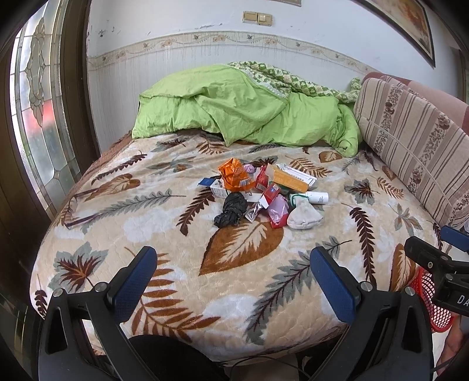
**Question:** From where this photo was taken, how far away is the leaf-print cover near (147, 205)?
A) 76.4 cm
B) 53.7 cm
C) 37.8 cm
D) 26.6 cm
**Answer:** C) 37.8 cm

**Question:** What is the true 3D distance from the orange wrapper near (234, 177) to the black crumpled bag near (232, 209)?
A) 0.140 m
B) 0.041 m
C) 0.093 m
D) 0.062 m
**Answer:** D) 0.062 m

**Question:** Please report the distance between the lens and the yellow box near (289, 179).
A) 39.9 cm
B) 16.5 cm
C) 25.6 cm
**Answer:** A) 39.9 cm

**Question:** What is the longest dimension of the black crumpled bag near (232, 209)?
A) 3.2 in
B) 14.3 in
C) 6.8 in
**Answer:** A) 3.2 in

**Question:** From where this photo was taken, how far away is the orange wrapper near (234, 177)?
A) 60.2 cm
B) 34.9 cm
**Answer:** B) 34.9 cm

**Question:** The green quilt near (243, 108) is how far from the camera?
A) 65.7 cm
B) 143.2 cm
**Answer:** A) 65.7 cm

